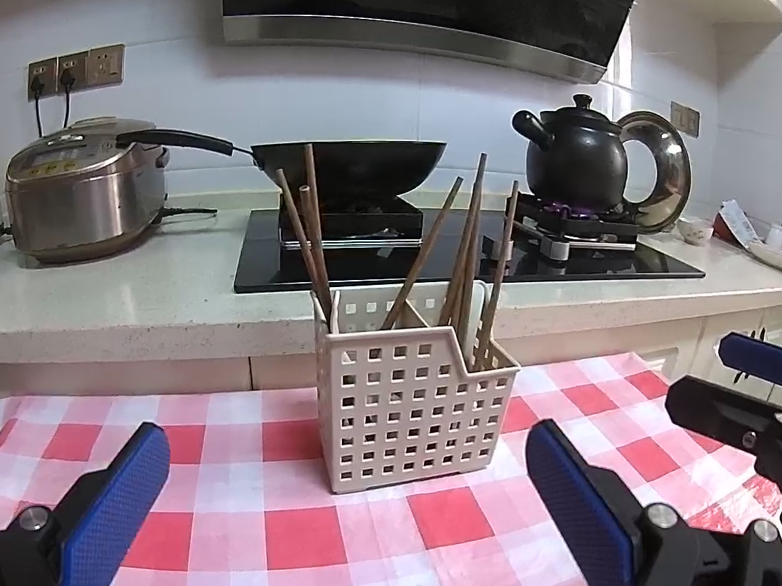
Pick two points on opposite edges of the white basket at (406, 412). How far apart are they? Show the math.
True size ≈ 15.6 cm
Edges: (413, 288), (423, 478)
Size in the image = √((423 − 413)² + (478 − 288)²) = 190 px
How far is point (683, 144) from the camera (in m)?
0.71
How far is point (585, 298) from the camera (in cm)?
47.6
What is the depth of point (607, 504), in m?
0.07
